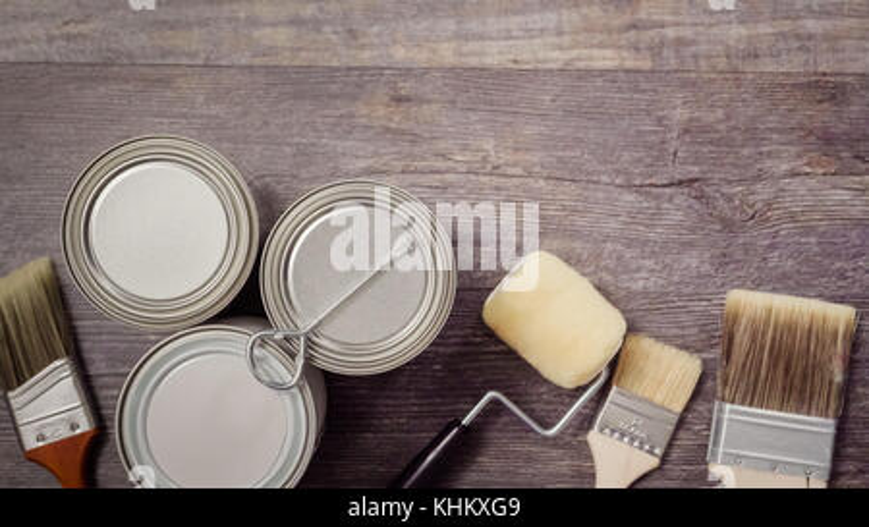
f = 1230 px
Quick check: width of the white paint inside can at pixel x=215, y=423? approximately 7.8 cm
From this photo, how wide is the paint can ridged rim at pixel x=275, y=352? approximately 11.3 cm
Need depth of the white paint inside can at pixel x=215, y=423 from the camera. approximately 67.9 cm
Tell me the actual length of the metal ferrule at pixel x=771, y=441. approximately 7.5 cm
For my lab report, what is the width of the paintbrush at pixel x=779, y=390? approximately 7.8 cm
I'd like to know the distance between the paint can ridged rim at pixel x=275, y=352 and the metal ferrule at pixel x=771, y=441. approximately 31.6 cm
